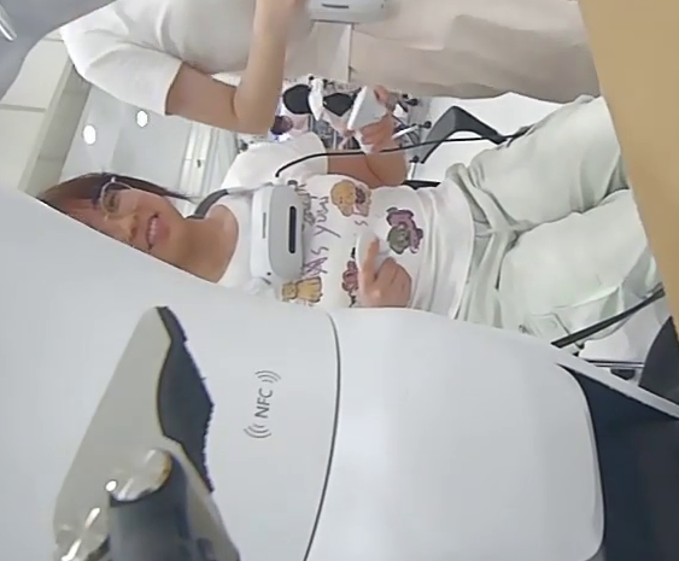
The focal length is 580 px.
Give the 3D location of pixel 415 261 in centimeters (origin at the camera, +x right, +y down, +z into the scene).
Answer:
(12.2, -2.8, 100.3)

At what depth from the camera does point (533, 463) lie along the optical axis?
0.341 metres

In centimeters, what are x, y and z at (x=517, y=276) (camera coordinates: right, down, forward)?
(27.1, -0.1, 88.7)

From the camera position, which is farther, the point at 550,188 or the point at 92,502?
the point at 550,188

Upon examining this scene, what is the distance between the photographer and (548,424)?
1.180ft

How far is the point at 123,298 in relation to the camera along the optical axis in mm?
337

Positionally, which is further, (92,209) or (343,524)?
(92,209)

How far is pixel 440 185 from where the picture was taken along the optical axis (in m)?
1.073

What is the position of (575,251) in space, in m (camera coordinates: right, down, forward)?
(0.335, -0.039, 0.801)

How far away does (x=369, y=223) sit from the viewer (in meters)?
1.030

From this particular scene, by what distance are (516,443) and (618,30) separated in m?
0.249

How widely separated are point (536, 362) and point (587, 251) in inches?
17.80

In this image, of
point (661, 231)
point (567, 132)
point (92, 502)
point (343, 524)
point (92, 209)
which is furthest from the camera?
point (92, 209)

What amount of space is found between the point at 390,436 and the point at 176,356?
0.236m

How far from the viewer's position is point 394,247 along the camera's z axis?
101.2 cm

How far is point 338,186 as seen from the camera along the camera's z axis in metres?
1.049

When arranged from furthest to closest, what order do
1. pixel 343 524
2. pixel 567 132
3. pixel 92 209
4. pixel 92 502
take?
pixel 92 209, pixel 567 132, pixel 343 524, pixel 92 502

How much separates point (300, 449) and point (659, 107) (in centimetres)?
24.6

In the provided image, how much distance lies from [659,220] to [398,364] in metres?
0.223

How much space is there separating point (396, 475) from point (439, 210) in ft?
2.492

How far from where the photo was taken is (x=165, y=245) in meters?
1.001

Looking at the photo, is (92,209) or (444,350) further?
(92,209)

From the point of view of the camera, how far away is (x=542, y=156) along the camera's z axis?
85.7cm
